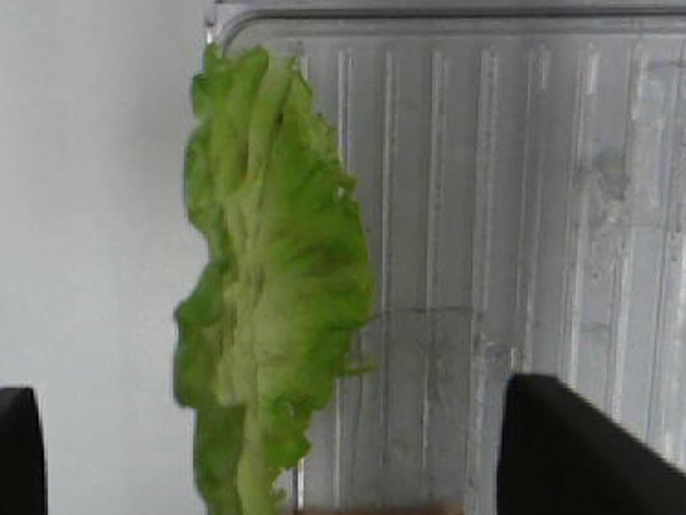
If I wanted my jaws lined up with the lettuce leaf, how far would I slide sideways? right by 0.004 m
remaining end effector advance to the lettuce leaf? approx. 0.080 m
